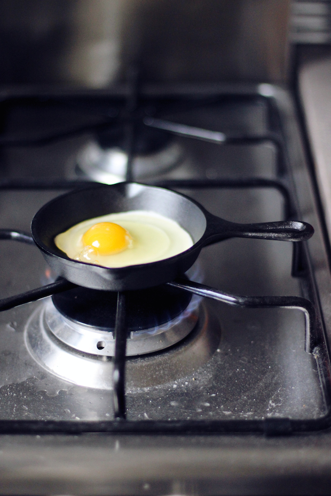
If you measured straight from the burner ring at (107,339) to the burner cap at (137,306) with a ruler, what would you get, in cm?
4.3 centimetres.
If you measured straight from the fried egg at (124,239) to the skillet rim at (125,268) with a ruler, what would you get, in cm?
10.5 centimetres.
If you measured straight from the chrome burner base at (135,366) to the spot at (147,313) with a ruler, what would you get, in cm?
4.8 centimetres.
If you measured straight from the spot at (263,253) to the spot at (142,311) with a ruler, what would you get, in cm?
21.1 centimetres.
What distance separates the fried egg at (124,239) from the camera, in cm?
73.9 centimetres.
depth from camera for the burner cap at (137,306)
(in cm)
71.2 centimetres.
